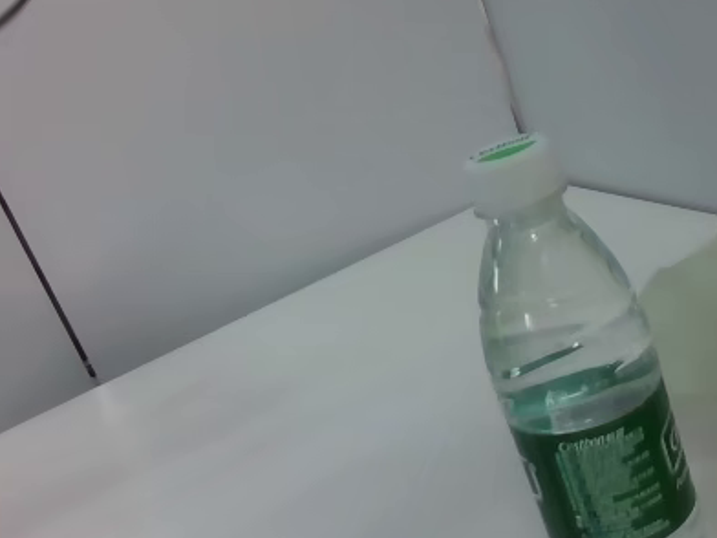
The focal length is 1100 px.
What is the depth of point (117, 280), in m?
0.87
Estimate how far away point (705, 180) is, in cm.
75.9
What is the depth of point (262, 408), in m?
0.70
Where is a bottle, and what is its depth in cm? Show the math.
Position in the image: (591, 396)
Edge pixels: (497, 398), (655, 350)
Span in pixels = sqrt((655 - 497)**2 + (398 - 350)**2) = 165 px
True span ~ 5.8 cm
Depth = focal length * true span / span in pixels = 1100 * 5.8 / 165 = 38.7 cm
